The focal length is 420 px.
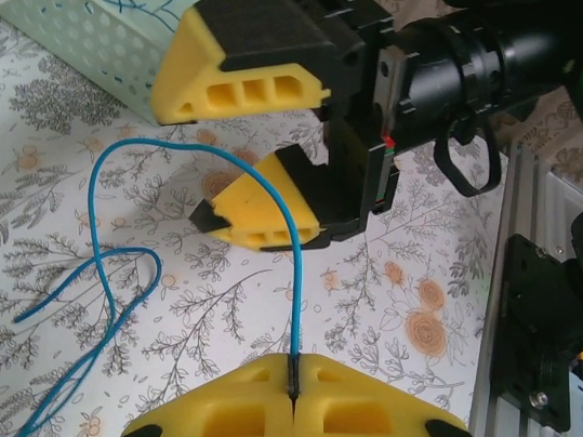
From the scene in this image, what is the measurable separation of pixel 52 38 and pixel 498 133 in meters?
0.572

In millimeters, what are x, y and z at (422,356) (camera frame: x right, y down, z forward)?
(102, 108, 330)

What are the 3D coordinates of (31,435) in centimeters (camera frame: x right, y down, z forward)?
(-12.9, 10.8, 20.5)

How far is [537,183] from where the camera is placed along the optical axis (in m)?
0.568

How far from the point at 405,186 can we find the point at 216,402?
404mm

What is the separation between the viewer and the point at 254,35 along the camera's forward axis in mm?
139

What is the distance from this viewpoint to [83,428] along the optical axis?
0.215 metres

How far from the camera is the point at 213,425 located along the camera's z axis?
7.2cm

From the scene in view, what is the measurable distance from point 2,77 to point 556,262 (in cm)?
55.8

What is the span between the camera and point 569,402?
1.149 ft

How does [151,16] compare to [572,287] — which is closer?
[572,287]

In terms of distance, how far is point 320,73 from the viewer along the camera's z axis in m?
0.142

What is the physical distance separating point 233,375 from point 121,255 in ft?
0.725

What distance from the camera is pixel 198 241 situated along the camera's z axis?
1.007 ft

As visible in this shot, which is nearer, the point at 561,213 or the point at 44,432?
the point at 44,432

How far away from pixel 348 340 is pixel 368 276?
0.209 feet

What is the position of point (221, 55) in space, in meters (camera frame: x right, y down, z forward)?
(-0.022, -0.052, 0.134)

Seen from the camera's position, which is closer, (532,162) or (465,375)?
(465,375)

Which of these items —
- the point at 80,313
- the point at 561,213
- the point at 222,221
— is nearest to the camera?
the point at 222,221

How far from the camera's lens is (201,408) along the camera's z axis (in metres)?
0.069

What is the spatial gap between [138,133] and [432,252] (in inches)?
11.23

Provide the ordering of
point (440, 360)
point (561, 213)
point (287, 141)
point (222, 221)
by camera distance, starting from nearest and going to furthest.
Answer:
point (222, 221), point (440, 360), point (287, 141), point (561, 213)

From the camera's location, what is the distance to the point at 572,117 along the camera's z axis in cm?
56.3
